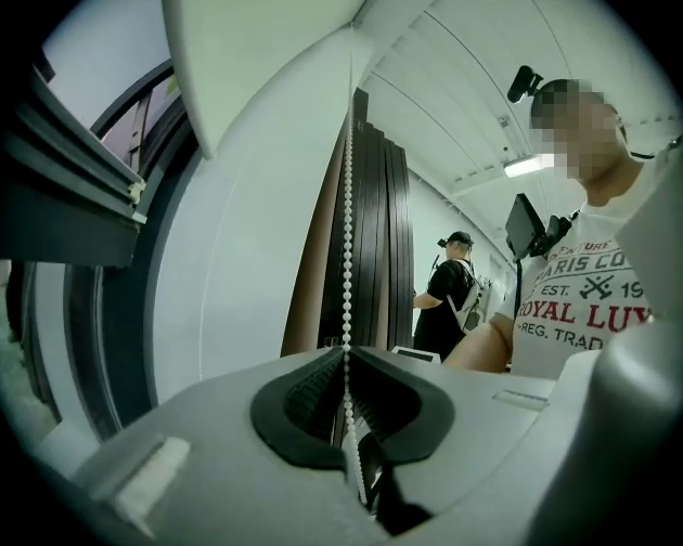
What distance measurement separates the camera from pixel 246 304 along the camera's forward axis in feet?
0.86

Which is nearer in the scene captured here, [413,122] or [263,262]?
[263,262]

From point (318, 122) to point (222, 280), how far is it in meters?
0.41

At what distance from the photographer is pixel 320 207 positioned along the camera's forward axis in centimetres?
39.7

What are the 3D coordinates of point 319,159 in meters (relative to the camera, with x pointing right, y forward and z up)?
(-0.049, 0.313, 0.248)

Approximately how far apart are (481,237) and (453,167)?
1.92 m

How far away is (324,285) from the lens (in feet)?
1.24

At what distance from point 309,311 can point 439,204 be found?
8.673 feet

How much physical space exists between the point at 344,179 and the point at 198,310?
434mm

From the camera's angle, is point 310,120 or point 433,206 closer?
point 310,120

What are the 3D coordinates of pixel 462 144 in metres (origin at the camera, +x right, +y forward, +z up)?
(1.409, 1.333, 1.491)

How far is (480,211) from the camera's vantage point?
2361mm

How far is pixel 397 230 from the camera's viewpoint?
2.026ft

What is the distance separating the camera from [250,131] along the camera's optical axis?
25.0cm

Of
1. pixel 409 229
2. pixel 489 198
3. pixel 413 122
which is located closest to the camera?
pixel 409 229

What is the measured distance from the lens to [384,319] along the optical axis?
582 millimetres

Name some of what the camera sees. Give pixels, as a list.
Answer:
- bead chain [348, 211]

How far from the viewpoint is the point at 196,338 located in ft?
0.73
